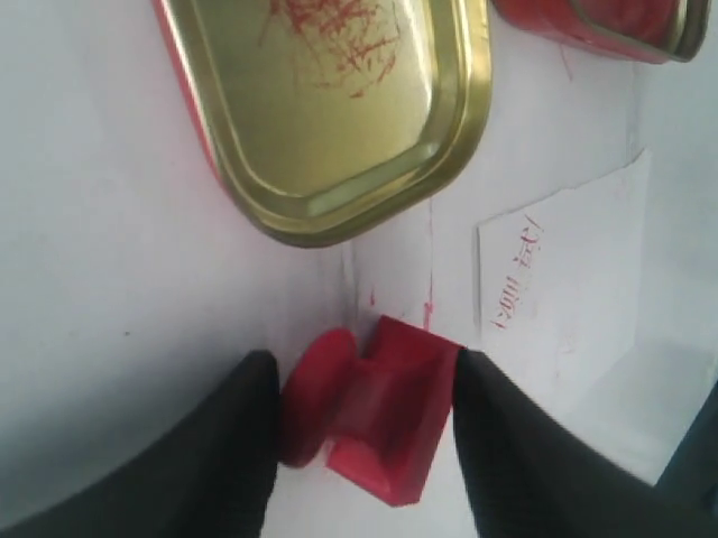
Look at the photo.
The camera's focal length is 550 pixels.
Q1. Need depth of the spot at <137, 502> from the camera.
a. 34.3 centimeters
b. 11.4 centimeters
c. 6.6 centimeters
d. 19.7 centimeters
A1. c.

Q2. What distance separates the spot at <555, 381> from the camera?
a. 23.4 centimeters
b. 33.6 centimeters
A2. a.

Q3. Depth reading at the spot at <568, 393>?
a. 24.6 centimeters
b. 89.1 centimeters
c. 12.9 centimeters
d. 46.8 centimeters
A3. a.

Q4. What's the z-distance of the spot at <432, 417> from the camera?
a. 28.3 centimeters
b. 18.7 centimeters
c. 12.4 centimeters
d. 42.6 centimeters
A4. c.

Q5. Work out whether the spot at <86, 267> or the spot at <539, 25> is the more distant one.
a. the spot at <86, 267>
b. the spot at <539, 25>
A5. b.

Q6. Say the depth of the spot at <103, 432>.
a. 3.5 centimeters
b. 10.1 centimeters
c. 5.9 centimeters
A6. b.

Q7. Estimate, in the real 3D scene, the distance from the spot at <568, 393> to the spot at <539, 25>.
a. 8.0 centimeters
b. 16.0 centimeters
A7. b.

